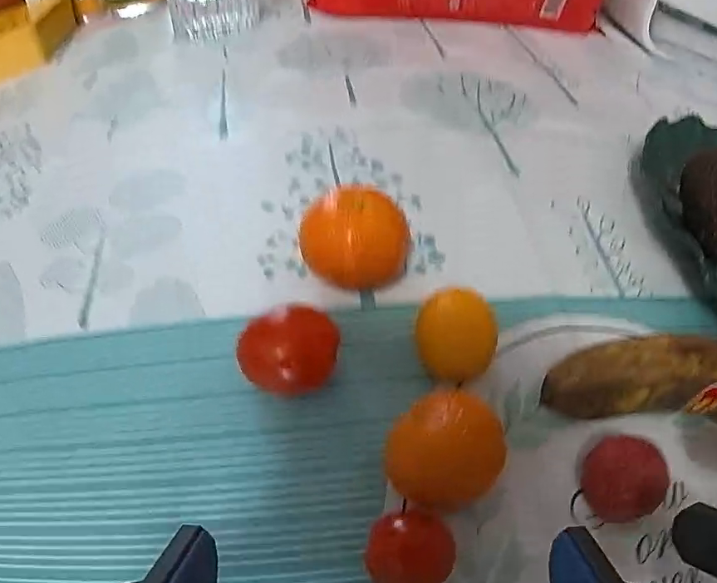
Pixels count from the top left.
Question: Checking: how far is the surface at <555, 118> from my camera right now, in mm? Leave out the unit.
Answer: 331

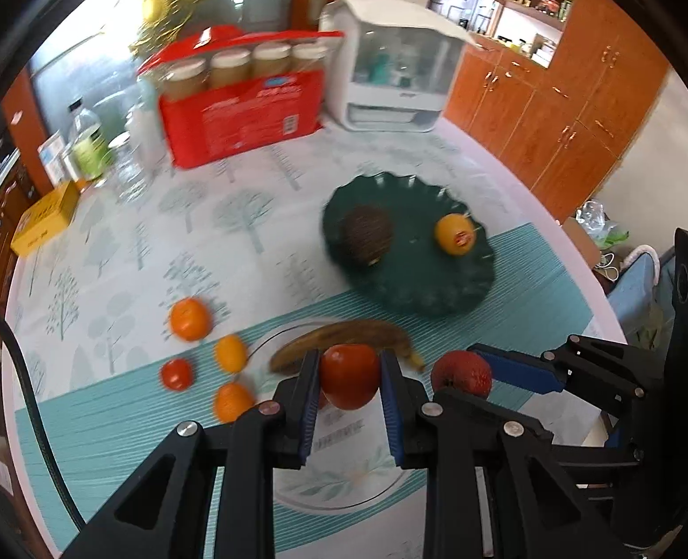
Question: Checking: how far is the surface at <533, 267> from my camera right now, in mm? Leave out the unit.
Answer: 385

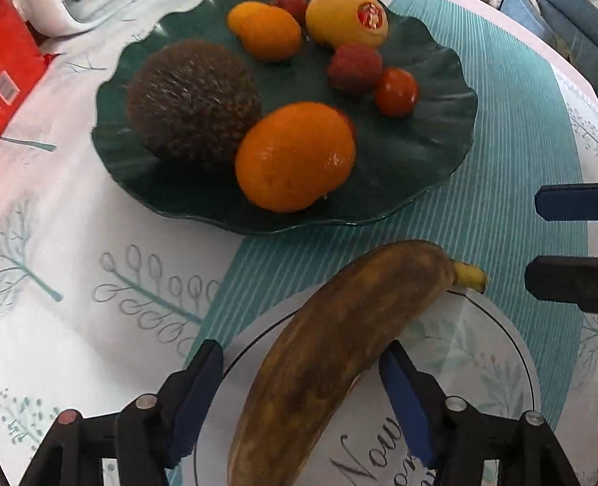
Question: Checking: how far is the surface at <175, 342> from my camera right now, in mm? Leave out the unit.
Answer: 121

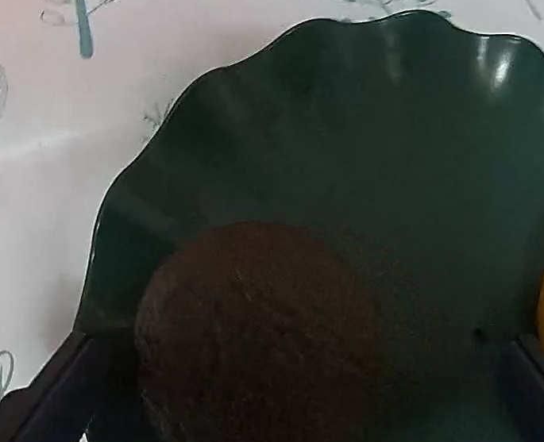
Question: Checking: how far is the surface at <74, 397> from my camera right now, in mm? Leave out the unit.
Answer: 95

